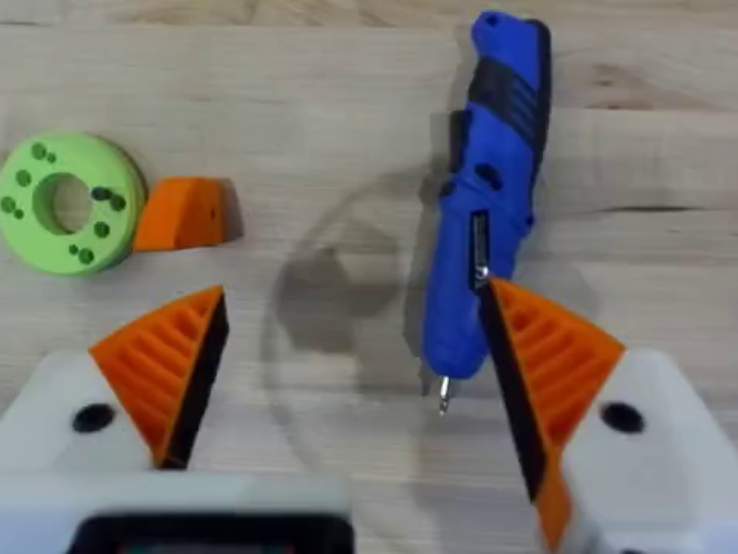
Prompt: Is the blue screwdriver @ <488, 183> nearer than 20 centimetres to the camera or not? Write 1 for yes and 0 for no.
Response: 0

Prompt: What depth does the camera see the green disc @ <68, 200> at? Round it. Use a full sentence.
Response: The depth of the green disc @ <68, 200> is 35 centimetres.

Prompt: what is distance of the spot at <598, 262> to the camera
Round it. Use a full sentence.
Response: From where the picture was taken, the spot at <598, 262> is about 35 centimetres away.

Prompt: What is the depth value of the spot at <277, 40>? Round it. Use a full sentence.
Response: The z-distance from the camera to the spot at <277, 40> is 34 centimetres.

Prompt: Is the spot at <478, 56> in excess of 50 centimetres from the lens? Write 1 for yes and 0 for no.
Response: 0

Prompt: Give the depth of the spot at <689, 356> relative to the camera. Round it. Use a full sentence.
Response: In this image, the depth of the spot at <689, 356> is roughly 36 centimetres.

Prompt: Estimate the camera's range to the spot at <54, 106>. Round it. Use a full sentence.
Response: Looking through the camera, the spot at <54, 106> is about 35 centimetres away.

